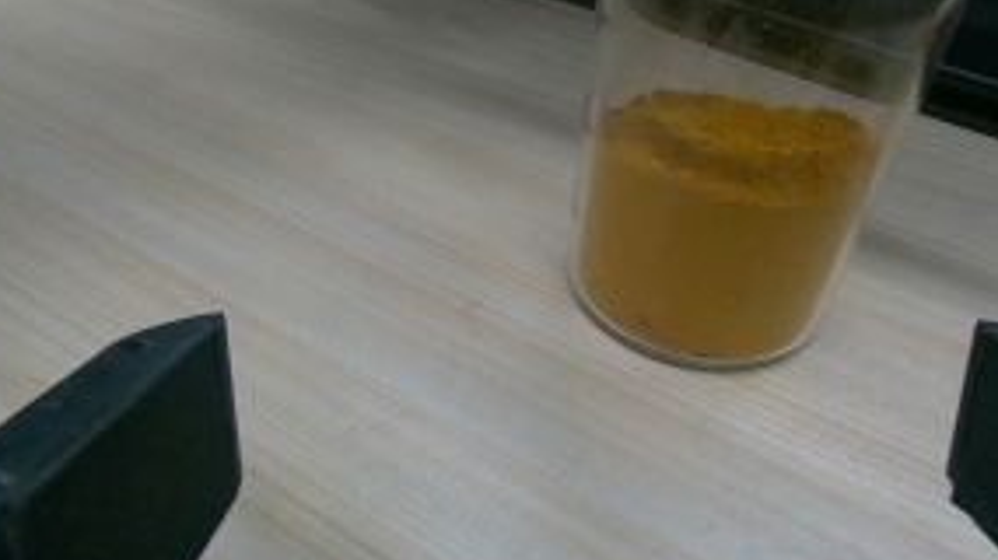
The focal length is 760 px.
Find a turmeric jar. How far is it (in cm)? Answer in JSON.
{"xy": [768, 8], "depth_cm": 11.1}
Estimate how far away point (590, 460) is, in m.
0.139
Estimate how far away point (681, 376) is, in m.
0.155
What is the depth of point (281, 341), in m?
0.155
